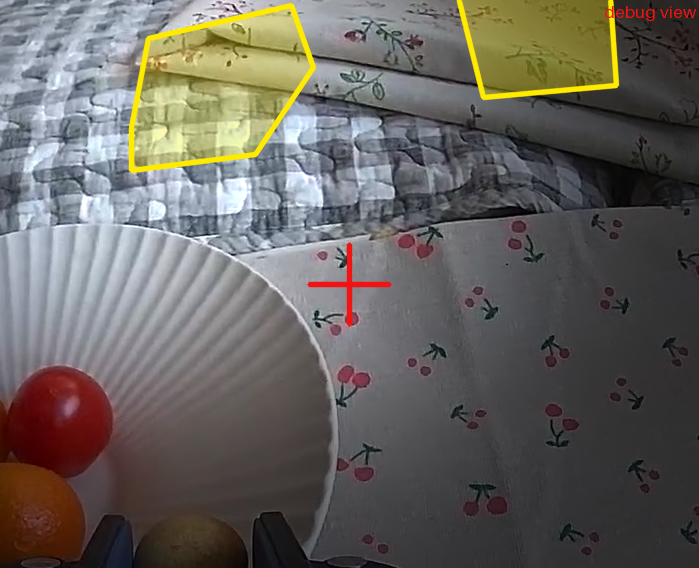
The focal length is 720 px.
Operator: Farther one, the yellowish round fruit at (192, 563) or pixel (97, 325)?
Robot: pixel (97, 325)
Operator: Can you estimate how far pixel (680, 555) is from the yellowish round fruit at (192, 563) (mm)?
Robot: roughly 159 mm
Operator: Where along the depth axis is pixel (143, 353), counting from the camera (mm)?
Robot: roughly 248 mm
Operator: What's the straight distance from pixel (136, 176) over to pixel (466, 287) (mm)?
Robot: roughly 152 mm
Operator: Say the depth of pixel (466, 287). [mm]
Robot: roughly 281 mm
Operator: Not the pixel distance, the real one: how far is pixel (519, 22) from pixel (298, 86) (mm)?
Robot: roughly 140 mm
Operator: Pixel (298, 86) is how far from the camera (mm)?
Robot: roughly 337 mm
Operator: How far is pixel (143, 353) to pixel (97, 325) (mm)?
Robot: roughly 25 mm
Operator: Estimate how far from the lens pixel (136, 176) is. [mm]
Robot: roughly 313 mm
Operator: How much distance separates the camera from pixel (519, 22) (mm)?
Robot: roughly 383 mm
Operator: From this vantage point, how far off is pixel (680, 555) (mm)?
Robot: roughly 200 mm
